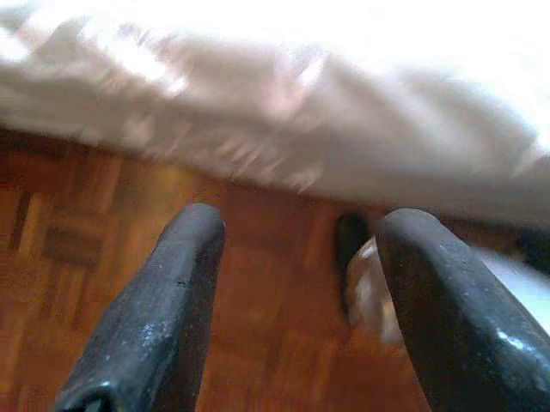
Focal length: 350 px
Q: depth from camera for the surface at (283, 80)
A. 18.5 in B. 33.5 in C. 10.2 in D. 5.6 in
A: C.
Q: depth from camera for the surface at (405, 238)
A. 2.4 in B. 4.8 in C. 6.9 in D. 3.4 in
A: D.
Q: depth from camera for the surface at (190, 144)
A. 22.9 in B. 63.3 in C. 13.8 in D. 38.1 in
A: C.
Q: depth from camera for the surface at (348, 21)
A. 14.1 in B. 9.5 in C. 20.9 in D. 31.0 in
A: B.
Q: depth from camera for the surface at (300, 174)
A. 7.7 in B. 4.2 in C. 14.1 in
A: C.
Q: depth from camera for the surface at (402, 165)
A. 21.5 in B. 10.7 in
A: B.
